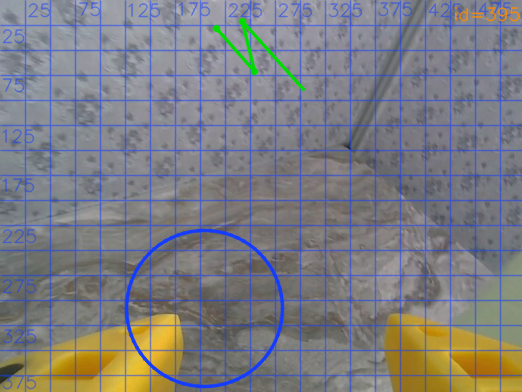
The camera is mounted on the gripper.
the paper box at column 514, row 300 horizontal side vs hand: right
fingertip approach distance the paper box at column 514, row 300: 1 inch
